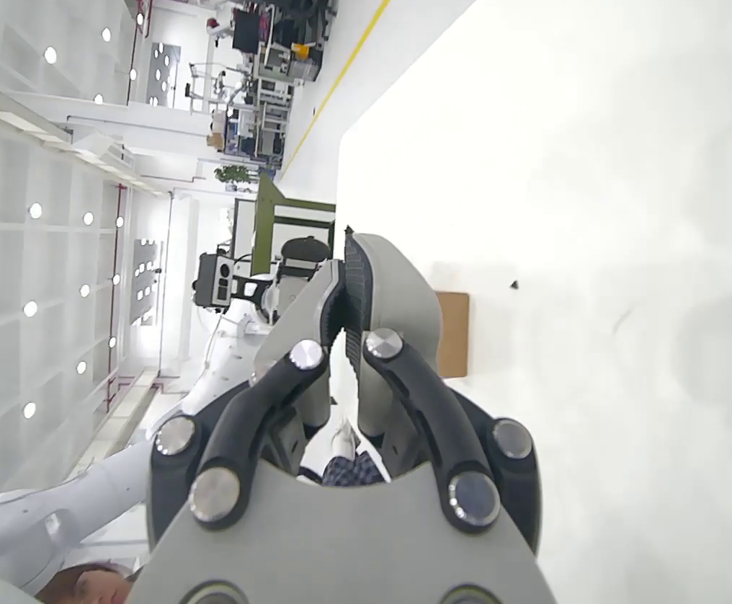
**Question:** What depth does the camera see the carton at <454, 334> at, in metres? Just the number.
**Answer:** 0.338

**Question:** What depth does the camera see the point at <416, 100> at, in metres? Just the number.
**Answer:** 0.427

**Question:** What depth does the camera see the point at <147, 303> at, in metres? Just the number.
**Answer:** 6.364

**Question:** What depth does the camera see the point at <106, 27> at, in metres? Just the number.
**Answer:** 4.652

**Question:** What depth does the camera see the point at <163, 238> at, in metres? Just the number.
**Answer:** 6.233

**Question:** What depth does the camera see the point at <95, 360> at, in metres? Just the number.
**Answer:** 5.971

